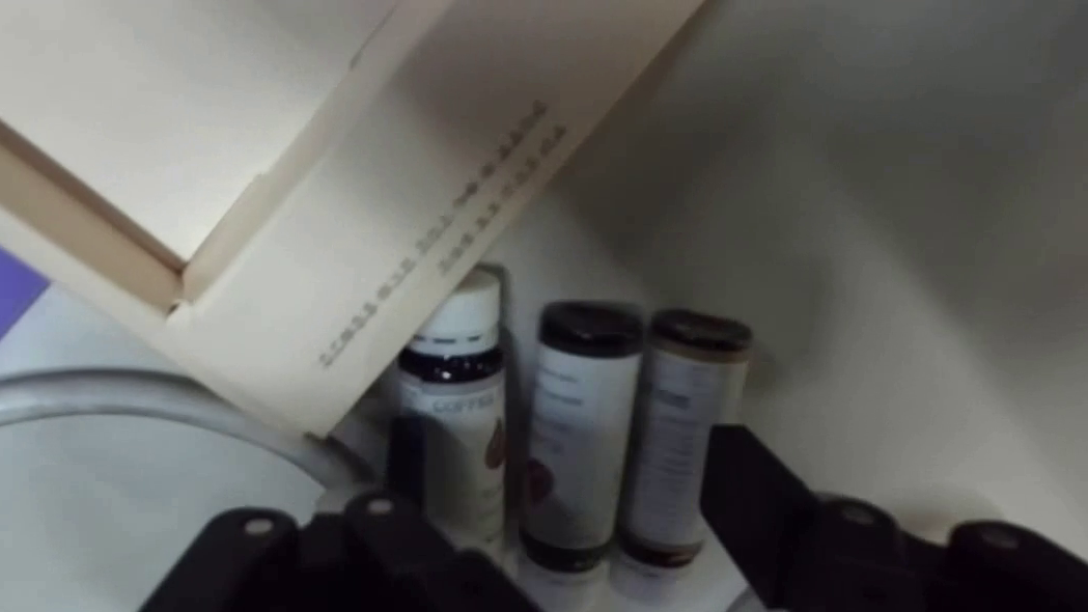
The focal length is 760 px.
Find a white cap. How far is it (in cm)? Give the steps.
Position in the image: (462, 333)
Edges: (441, 355), (500, 289)
Span in pixels = sqrt((500 - 441)^2 + (355 - 289)^2) = 89 px
Actual span ≈ 2.0 cm
Distance from the camera = focal length * actual span / span in pixels = 760 * 2.0 / 89 = 17.1 cm
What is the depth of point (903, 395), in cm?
22.9
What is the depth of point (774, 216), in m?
0.193
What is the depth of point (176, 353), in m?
0.142
